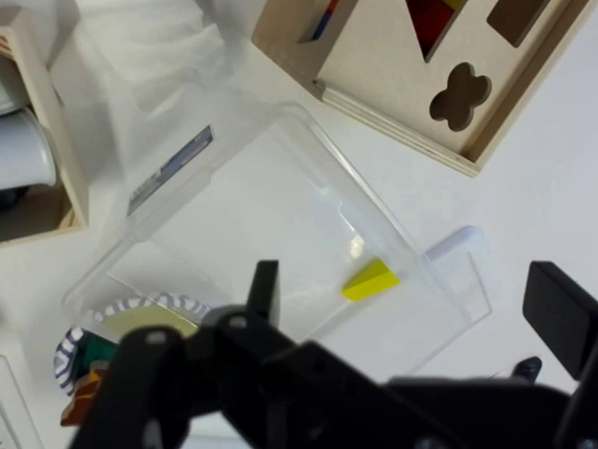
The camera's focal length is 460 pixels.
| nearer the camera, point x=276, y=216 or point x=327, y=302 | point x=276, y=216 |
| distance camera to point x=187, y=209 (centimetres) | 40.1 |
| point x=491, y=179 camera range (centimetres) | 51.4 |
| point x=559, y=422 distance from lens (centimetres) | 7.6 |
